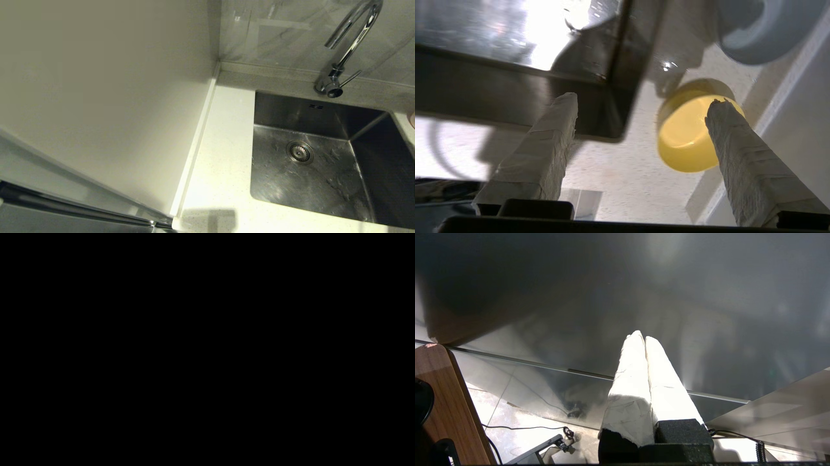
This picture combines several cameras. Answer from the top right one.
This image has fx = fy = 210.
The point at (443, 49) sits 39.9 cm from the camera.
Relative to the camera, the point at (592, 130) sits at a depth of 31.9 cm.
